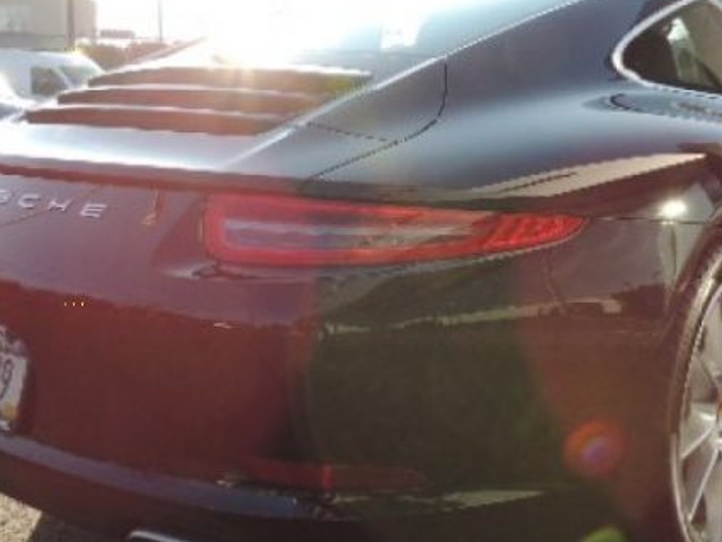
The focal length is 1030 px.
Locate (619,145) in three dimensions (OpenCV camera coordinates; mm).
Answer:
(517, -252, 2030)

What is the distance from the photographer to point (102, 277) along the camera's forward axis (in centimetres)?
179

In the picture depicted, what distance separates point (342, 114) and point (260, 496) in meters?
0.72

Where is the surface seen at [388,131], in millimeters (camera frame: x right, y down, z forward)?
(51, -260, 1907)

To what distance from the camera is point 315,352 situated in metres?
1.67

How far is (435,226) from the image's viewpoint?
1.73 metres

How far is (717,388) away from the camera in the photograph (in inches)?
90.5

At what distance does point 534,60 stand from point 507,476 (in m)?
0.94

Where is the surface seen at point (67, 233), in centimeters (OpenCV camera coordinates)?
(-53, -7, 188)

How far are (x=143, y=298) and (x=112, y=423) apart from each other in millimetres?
241

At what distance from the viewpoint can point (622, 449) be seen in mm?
1926

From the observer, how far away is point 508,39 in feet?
7.41

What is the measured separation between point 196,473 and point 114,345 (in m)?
0.26

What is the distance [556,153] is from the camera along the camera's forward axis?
1.92 m

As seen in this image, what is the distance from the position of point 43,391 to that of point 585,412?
38.7 inches

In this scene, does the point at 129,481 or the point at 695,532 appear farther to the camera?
the point at 695,532

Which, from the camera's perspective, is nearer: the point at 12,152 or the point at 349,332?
the point at 349,332

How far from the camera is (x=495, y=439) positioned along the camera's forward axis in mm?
1776

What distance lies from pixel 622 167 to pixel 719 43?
1040mm

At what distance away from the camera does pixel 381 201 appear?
1716mm
